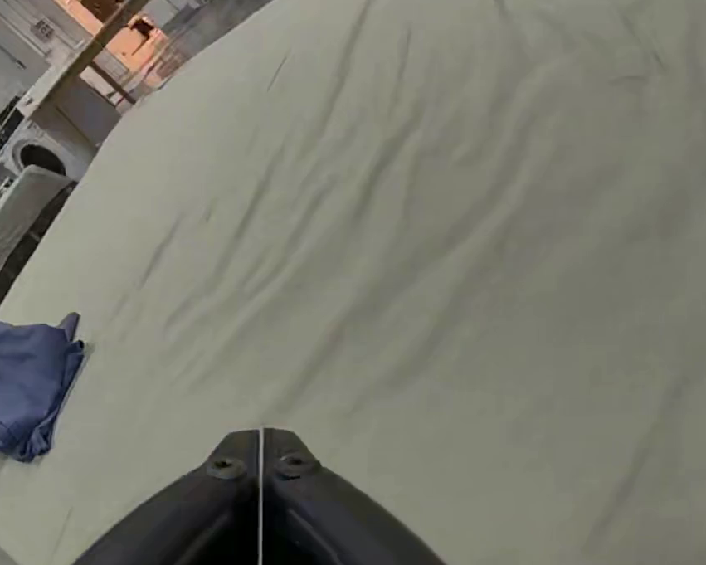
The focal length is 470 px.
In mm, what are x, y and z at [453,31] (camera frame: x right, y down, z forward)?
(98, -220, 380)

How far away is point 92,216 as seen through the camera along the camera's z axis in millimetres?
794

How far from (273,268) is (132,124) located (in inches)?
41.07

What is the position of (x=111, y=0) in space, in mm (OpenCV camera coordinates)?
(-3737, -4544, 5924)

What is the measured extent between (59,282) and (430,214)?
0.687 meters

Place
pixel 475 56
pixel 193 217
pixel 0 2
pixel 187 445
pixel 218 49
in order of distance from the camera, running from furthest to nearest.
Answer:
pixel 0 2 > pixel 218 49 > pixel 193 217 > pixel 475 56 > pixel 187 445

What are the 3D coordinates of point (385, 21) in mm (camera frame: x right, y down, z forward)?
(47, -293, 484)

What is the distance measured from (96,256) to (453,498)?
24.77 inches

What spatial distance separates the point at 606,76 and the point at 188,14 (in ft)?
24.539

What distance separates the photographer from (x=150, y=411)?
0.322 meters

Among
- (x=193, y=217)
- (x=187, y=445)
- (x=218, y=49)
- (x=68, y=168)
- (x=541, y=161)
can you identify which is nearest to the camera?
(x=541, y=161)

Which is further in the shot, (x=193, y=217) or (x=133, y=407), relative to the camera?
(x=193, y=217)

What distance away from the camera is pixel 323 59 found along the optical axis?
527 millimetres

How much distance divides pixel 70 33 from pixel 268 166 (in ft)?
27.070

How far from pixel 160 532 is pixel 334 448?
0.524 ft

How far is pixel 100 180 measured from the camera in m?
0.959

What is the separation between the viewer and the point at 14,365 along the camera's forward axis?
17.31 inches

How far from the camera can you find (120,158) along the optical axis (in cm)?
94.0

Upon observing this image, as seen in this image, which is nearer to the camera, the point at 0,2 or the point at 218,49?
the point at 218,49

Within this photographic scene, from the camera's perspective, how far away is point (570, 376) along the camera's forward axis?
0.587 ft

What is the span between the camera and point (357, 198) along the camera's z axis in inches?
12.77

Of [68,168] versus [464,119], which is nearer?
[464,119]

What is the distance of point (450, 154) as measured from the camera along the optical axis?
0.294 m
